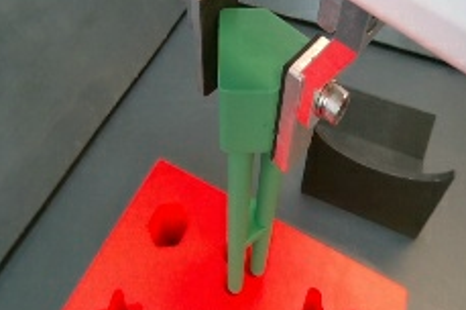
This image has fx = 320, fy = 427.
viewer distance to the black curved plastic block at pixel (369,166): 28.4 cm
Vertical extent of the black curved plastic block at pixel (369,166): 6.4 cm
